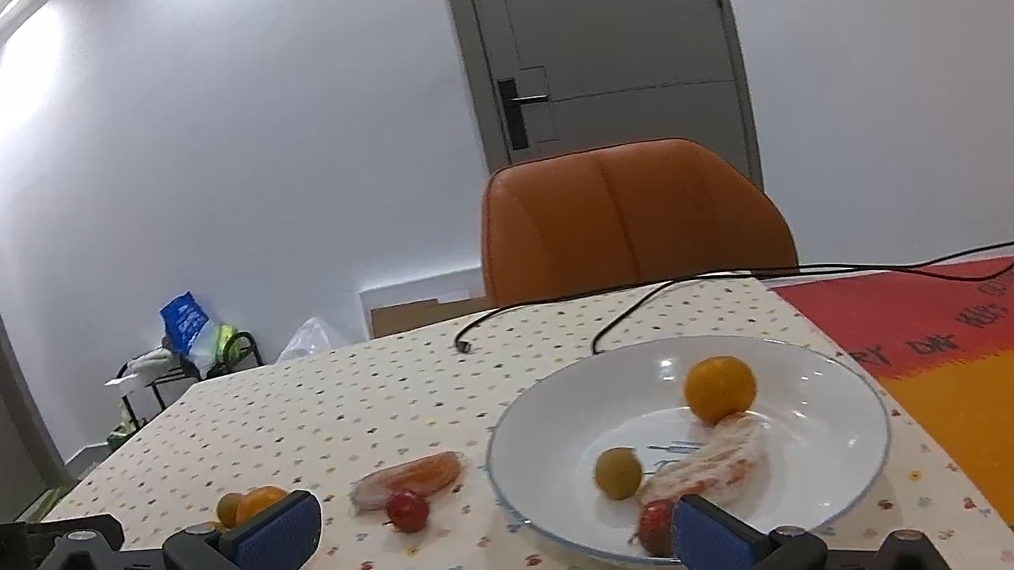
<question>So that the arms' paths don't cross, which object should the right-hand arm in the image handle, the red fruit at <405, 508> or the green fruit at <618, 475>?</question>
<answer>The green fruit</answer>
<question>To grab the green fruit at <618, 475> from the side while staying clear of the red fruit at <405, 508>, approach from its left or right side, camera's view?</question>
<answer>Right</answer>
